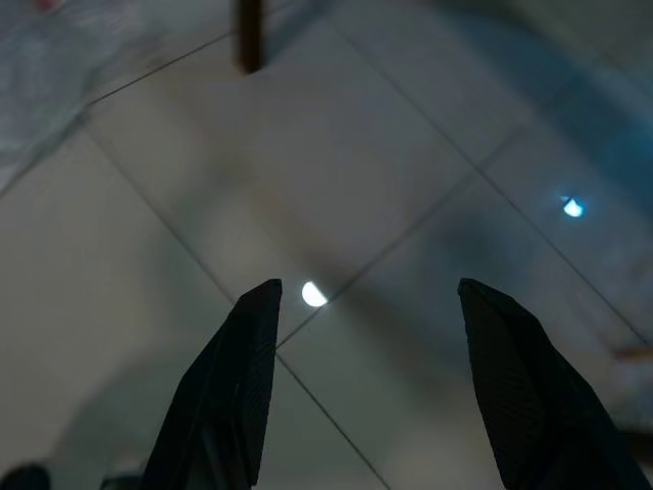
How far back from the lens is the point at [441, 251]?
32.5 in.
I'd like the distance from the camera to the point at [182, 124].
31.9 in.
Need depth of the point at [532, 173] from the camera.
35.5 in.
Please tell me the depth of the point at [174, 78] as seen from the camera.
32.8 in.
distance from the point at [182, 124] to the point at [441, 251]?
22.4 in.
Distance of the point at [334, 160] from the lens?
33.2 in.
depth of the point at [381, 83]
35.5 in.
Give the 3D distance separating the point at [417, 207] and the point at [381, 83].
11.4 in.
